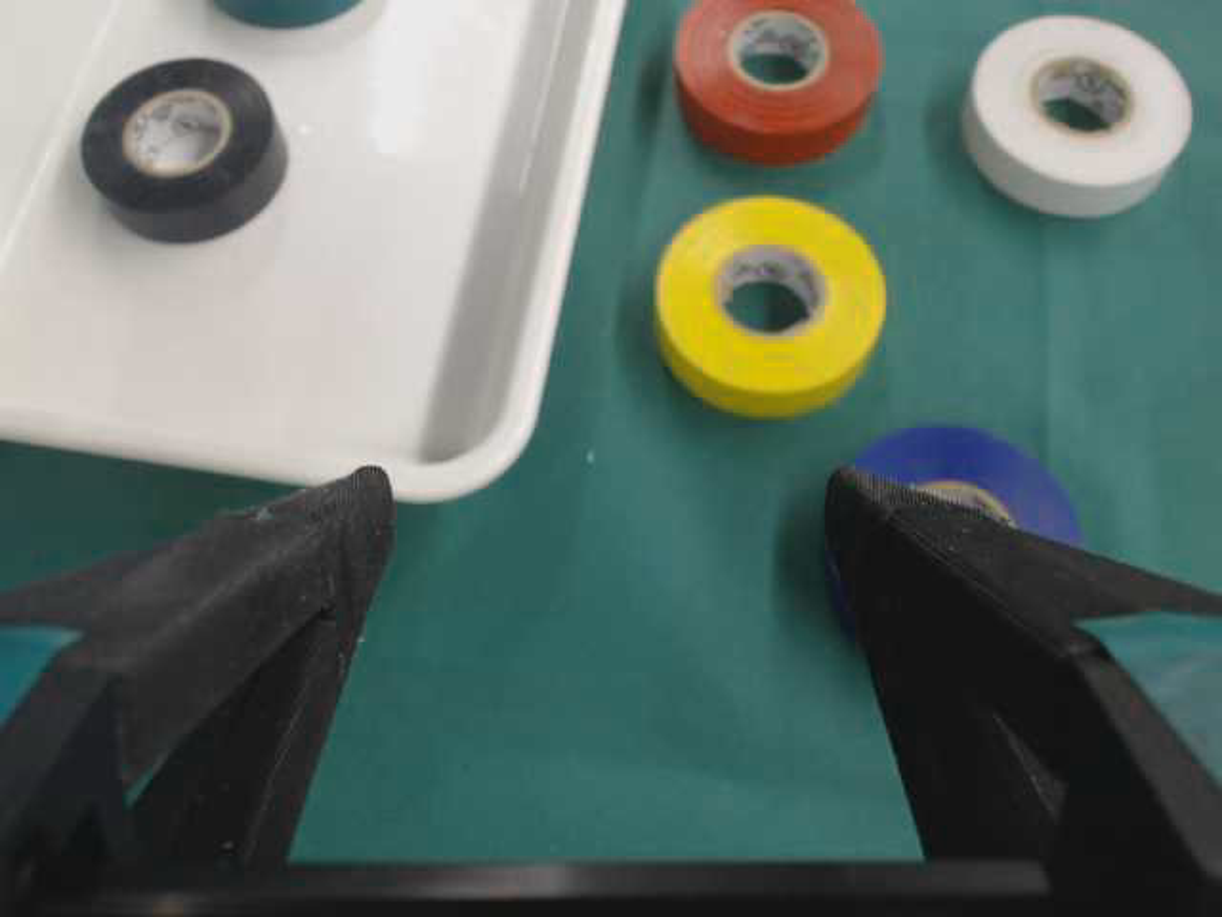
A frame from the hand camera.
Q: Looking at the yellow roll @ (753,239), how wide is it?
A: 7.3 cm, roughly.
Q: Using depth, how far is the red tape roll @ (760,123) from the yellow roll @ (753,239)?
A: About 4.9 cm.
